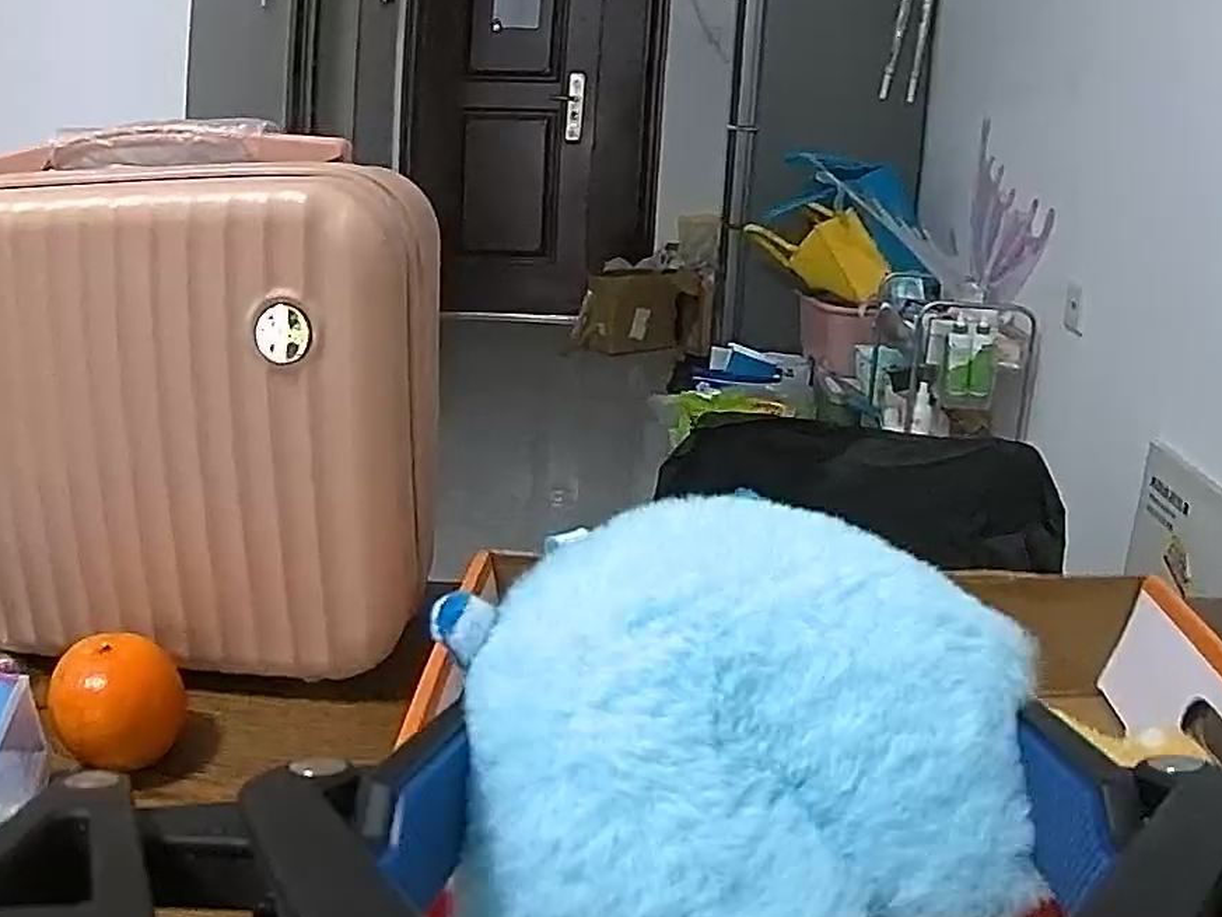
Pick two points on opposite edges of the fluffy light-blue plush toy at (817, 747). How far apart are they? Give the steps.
True span ≈ 7.1 cm
Edge pixels: (468, 759), (1020, 741)
Span in the image = √((1020 - 468)² + (759 - 741)²) = 552 px
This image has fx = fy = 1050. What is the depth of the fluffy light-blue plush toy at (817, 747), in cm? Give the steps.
Distance = focal length · true span / span in the image = 1050 · 7.1 / 552 = 13.5 cm
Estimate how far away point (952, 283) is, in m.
2.264
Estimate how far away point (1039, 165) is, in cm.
205.7
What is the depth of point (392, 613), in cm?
45.4
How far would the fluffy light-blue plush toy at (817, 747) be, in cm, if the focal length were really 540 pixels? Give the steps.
Distance = focal length · true span / span in the image = 540 · 7.1 / 552 = 6.9 cm
